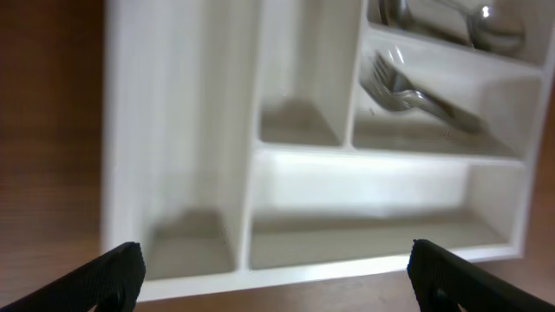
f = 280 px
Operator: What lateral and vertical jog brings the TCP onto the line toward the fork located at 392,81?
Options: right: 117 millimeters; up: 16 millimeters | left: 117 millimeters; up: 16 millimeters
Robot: right: 117 millimeters; up: 16 millimeters
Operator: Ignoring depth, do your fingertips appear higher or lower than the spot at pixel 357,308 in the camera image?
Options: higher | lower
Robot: higher
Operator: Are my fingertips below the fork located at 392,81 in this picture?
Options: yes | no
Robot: yes
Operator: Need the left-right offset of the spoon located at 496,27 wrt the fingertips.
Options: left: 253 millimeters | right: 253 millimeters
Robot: right: 253 millimeters
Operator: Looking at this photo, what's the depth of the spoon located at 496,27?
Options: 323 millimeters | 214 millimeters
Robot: 323 millimeters
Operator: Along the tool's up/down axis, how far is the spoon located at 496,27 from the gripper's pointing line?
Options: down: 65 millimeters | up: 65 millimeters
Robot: up: 65 millimeters
